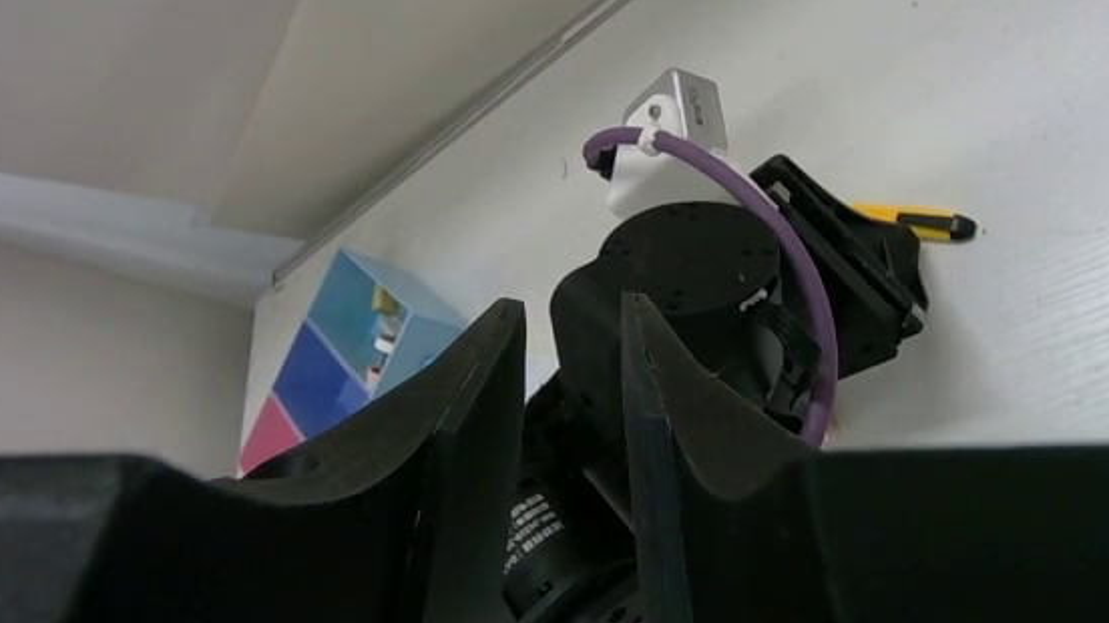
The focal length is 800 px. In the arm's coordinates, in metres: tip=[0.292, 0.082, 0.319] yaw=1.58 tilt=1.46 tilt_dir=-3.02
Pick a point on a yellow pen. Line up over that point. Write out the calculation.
Yellow pen: pixel (939, 226)
Going straight down, the gripper lands at: (1068, 512)
Gap right in the image ~ -0.021 m
Gap up in the image ~ 0.145 m
Image right, in the arm's axes = (cos(yaw), sin(yaw)) = (cos(1.58), sin(1.58)) = (-0.009, 1.000)
Image up, in the arm's axes = (-sin(yaw), cos(yaw)) = (-1.000, -0.009)
Move = gap right * image right + gap up * image up = -0.021 * (-0.009, 1.000) + 0.145 * (-1.000, -0.009) = (-0.145, -0.022) m
Target = tip + move = (0.292, 0.082) + (-0.145, -0.022) = (0.147, 0.060) m
Distance to move = sqrt((-0.145)**2 + (-0.022)**2) = 0.147 m
Already lined up (within 0.02 m)? 0.147 >= 0.02, so no
